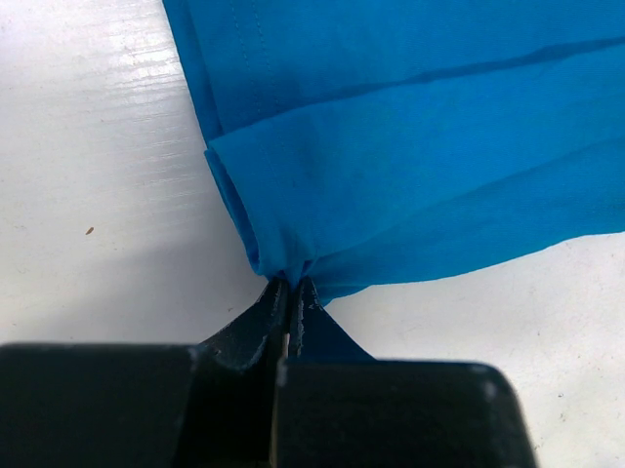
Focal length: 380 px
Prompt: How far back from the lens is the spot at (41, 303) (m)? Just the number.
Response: 0.135

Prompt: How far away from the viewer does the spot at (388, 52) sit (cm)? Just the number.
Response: 13.0

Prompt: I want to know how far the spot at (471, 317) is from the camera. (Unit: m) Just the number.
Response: 0.180

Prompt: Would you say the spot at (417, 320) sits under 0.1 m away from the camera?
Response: No.

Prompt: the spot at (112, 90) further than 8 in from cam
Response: No.

